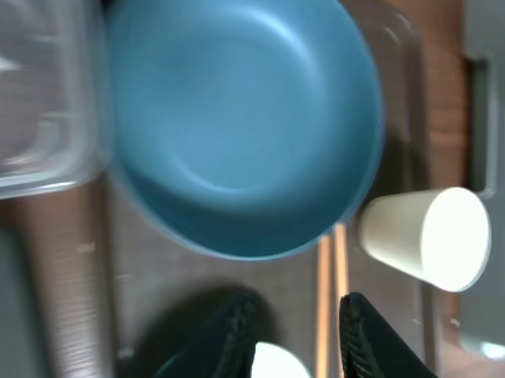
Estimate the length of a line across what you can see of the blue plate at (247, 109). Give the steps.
Actual size ≈ 19.2 cm
Edge pixels: (111, 109), (381, 99)
Apparent size = √((381 − 111)² + (109 − 99)²) = 270 px
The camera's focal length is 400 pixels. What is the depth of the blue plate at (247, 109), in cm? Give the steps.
Depth = focal length × actual size / apparent size = 400 × 19.2 / 270 = 28.4 cm
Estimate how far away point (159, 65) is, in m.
0.270
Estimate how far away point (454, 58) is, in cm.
43.6
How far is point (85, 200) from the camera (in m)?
0.248
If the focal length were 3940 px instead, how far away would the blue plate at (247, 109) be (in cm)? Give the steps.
Depth = focal length × actual size / apparent size = 3940 × 19.2 / 270 = 280.2 cm
